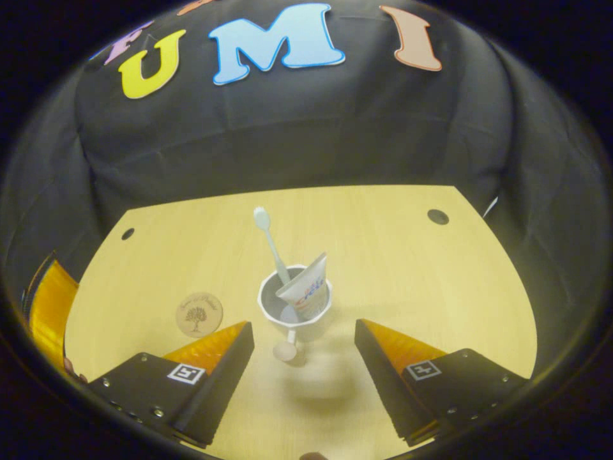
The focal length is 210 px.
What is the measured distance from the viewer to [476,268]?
11.12 inches

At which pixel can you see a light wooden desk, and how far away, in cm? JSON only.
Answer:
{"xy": [380, 255], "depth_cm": 34.1}

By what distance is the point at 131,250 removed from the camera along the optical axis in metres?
0.407

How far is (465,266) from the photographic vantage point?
0.291 metres

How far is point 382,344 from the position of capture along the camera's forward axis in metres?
0.098

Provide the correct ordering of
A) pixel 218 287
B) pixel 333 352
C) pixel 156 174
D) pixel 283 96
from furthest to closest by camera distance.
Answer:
pixel 156 174 > pixel 283 96 > pixel 218 287 > pixel 333 352

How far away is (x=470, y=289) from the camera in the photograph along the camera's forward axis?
255 millimetres

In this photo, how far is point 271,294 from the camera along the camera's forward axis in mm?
226

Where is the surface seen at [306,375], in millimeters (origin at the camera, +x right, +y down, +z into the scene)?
(1, 209, 199)

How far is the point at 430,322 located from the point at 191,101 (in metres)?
0.810

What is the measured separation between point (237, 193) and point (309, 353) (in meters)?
0.572

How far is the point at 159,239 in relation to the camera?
43.5cm

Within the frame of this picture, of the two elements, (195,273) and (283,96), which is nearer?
(195,273)

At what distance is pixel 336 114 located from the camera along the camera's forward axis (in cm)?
45.0

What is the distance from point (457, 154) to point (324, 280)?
0.634 meters

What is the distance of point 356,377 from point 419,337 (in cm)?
10.5

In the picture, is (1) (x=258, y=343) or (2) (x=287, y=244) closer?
(1) (x=258, y=343)

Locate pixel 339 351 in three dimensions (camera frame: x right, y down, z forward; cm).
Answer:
(4.4, 17.8, 22.4)
